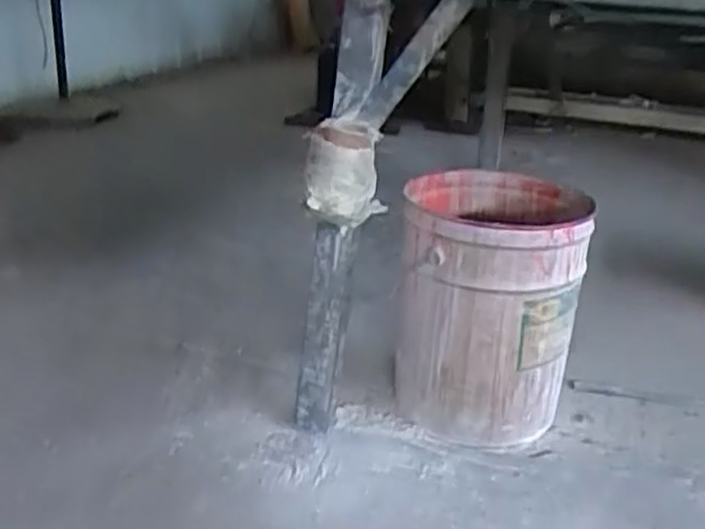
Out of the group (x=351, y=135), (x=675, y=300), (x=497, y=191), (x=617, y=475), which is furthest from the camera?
(x=675, y=300)

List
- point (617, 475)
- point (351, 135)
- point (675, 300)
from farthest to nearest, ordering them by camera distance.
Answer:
point (675, 300), point (617, 475), point (351, 135)

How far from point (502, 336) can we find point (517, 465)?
212 mm

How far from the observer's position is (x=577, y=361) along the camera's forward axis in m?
1.49

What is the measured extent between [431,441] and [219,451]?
1.121 ft

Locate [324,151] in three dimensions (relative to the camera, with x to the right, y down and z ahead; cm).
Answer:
(-3.8, -15.6, 106.2)

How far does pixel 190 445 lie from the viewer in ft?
4.14

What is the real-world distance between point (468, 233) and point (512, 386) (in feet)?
0.88

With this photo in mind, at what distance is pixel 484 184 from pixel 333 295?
0.36 m

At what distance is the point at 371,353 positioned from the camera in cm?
147.1

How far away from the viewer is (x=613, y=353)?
1.53 metres

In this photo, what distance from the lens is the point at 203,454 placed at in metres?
1.24

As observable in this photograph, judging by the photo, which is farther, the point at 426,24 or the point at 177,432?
the point at 177,432

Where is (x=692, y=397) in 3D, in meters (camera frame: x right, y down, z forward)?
(0.628, 0.246, 1.390)

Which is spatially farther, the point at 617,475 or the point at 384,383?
the point at 384,383

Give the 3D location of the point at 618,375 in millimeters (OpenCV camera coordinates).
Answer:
(512, 214, 1457)

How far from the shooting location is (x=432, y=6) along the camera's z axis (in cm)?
109.1

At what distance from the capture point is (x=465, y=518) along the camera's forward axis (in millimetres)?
1100

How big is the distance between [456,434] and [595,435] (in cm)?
24.3

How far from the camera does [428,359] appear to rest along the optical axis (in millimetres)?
1290

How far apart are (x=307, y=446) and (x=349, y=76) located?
0.59 metres

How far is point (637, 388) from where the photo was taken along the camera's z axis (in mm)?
1427

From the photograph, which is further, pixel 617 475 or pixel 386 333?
pixel 386 333
